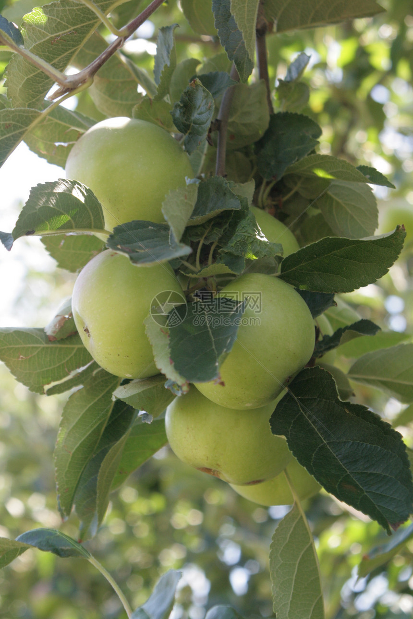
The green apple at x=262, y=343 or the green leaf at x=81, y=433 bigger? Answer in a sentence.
Comparing the real dimensions of the green apple at x=262, y=343 and the green leaf at x=81, y=433, the bigger is the green leaf.
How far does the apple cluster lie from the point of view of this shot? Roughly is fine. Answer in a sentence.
The camera depth at the apple cluster is 35 cm.
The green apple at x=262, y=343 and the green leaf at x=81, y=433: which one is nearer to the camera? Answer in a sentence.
The green apple at x=262, y=343 and the green leaf at x=81, y=433 differ in depth, and the closer of them is the green apple.
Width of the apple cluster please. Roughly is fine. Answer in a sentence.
The real width of the apple cluster is roughly 12 cm.
